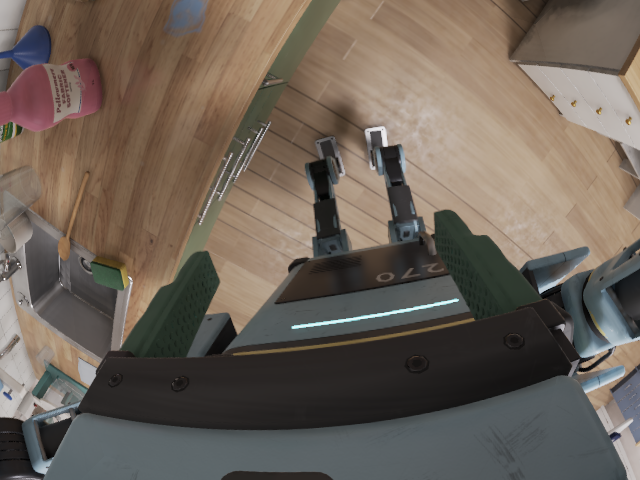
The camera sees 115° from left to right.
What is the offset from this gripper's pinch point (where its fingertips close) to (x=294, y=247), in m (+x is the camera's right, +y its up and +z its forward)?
(-0.135, -0.035, 1.534)

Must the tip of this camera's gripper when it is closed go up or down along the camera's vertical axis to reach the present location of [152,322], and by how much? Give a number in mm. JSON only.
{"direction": "down", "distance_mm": 26}

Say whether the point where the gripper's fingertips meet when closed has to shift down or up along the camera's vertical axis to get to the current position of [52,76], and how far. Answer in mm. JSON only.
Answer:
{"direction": "up", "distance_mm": 262}

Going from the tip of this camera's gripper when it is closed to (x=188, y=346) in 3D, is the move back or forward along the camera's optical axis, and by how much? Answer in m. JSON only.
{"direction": "back", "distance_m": 0.036}

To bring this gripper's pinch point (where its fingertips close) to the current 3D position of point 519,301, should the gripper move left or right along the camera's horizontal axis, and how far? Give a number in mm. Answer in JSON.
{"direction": "right", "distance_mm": 57}

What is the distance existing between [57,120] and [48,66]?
94 millimetres

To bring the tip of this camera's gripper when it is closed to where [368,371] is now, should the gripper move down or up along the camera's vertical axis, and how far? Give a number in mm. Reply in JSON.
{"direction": "down", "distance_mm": 21}

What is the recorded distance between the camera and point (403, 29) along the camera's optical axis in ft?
3.662

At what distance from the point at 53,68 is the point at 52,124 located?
0.310ft

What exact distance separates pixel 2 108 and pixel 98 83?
222mm

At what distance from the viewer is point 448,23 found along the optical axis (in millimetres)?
1079

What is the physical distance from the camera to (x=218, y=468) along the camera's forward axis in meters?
0.042

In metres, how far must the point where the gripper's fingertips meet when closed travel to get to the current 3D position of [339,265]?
0.397

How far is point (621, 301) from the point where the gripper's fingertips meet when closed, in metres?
0.287

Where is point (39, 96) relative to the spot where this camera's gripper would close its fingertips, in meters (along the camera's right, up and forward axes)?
(-0.423, 0.221, 0.161)

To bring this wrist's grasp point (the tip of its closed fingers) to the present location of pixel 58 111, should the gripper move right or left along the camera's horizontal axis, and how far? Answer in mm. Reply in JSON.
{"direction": "left", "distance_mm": 419}

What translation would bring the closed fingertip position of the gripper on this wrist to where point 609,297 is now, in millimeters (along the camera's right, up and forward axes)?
(270, -49, 55)

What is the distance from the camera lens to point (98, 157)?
0.531 meters

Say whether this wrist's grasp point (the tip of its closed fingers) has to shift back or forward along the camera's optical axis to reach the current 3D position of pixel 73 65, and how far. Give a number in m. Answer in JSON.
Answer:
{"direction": "forward", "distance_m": 0.224}

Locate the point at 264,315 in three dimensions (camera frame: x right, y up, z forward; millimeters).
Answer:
(-68, -93, 381)
